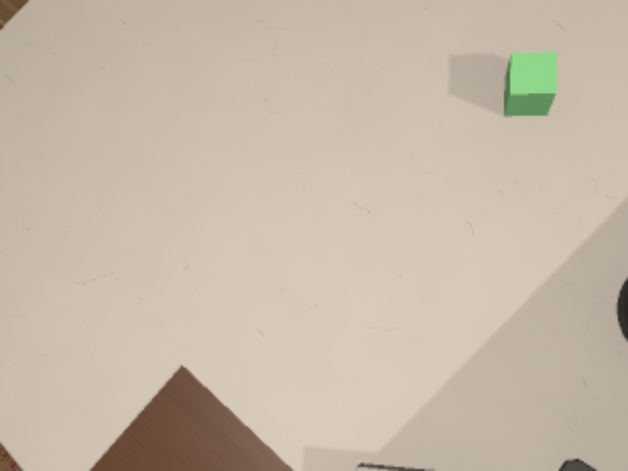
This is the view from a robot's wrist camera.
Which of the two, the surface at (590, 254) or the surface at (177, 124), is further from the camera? The surface at (177, 124).
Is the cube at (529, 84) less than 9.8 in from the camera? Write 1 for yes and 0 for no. 0
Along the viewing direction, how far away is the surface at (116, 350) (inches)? 18.0 in.
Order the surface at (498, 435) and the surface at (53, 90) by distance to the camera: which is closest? The surface at (498, 435).
